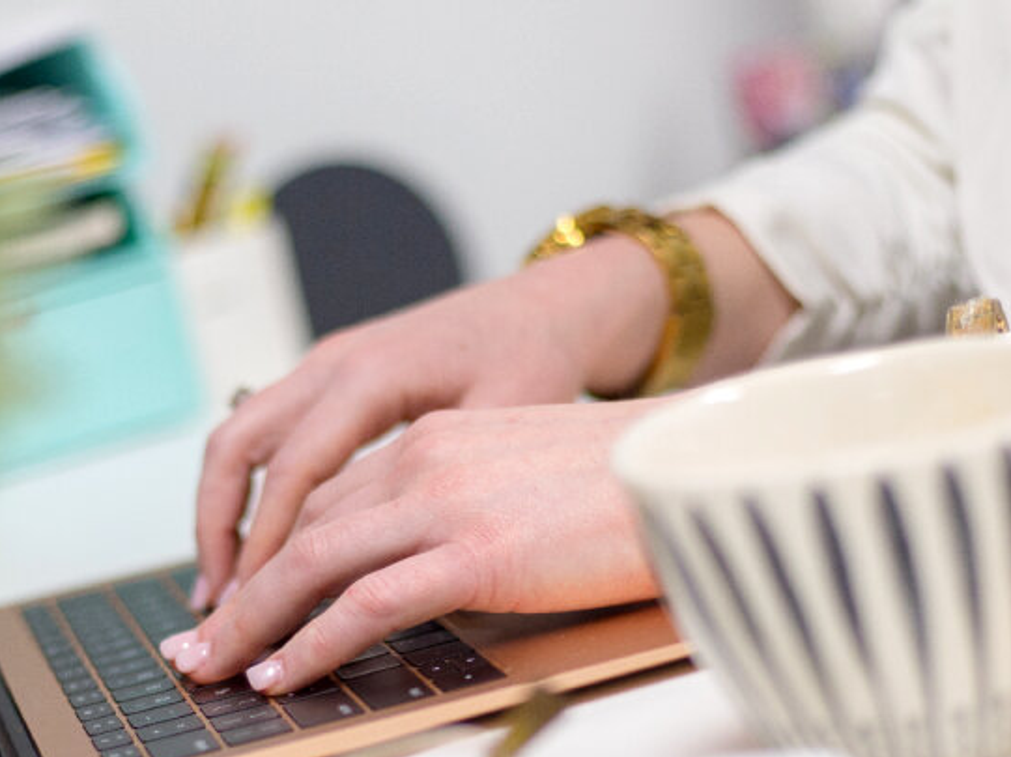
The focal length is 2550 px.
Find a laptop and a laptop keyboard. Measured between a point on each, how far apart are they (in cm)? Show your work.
Laptop: at (217, 735), depth ≈ 76.4 cm
Laptop keyboard: at (230, 707), depth ≈ 79.6 cm
Offset across the image ≈ 0.7 cm
Depth offset = 79.6 − 76.4 = 3.2 cm
Distance = √(offset across the image² + depth offset²) = √(0.7² + 3.2²) = 3.3 cm
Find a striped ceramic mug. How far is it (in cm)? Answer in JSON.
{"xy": [907, 546], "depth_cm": 58.1}
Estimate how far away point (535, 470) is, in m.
0.820
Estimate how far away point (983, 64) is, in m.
1.186
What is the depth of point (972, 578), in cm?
58.4
